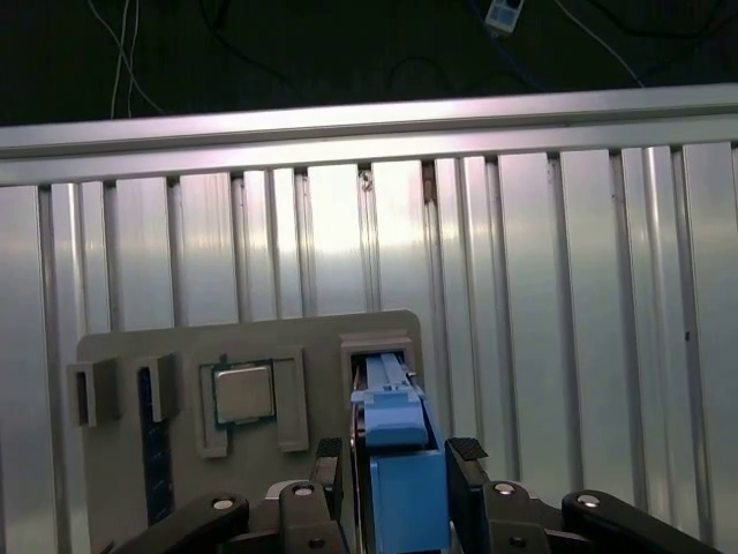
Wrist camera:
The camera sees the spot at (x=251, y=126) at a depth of 28.5 cm.
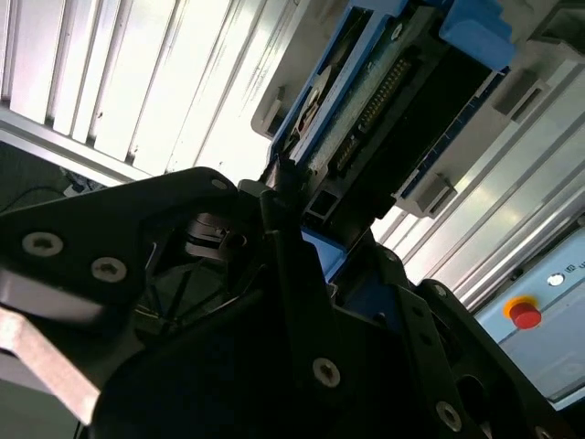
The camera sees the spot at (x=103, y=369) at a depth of 6.0 cm.
